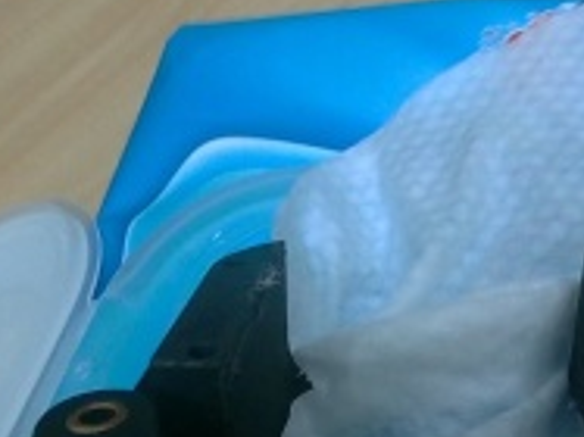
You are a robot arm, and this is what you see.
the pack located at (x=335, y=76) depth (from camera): 14 centimetres
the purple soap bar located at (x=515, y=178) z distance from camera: can't see any purple soap bar
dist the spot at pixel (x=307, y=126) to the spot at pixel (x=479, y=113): 4 centimetres
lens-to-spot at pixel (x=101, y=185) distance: 25 centimetres
